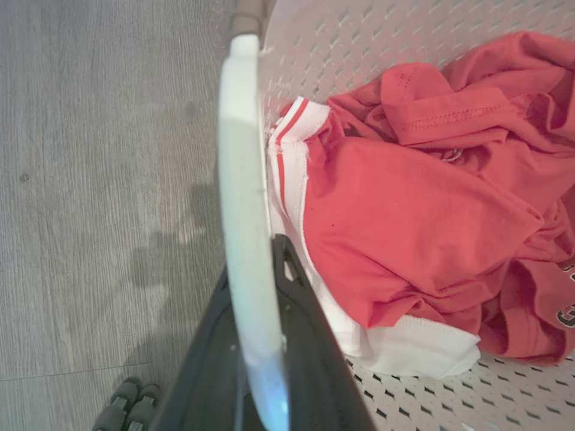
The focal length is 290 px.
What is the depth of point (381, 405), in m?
0.161
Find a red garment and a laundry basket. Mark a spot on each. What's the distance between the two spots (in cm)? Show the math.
Red garment: at (456, 217), depth ~ 16.8 cm
Laundry basket: at (336, 39), depth ~ 14.7 cm
Difference across the image ~ 11.7 cm
Depth difference = 16.8 - 14.7 = 2.1 cm
Straight-line distance = sqrt(difference across the image**2 + depth difference**2) = sqrt(11.7**2 + 2.1**2) = 11.9 cm
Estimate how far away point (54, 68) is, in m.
0.340
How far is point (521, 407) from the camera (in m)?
0.151
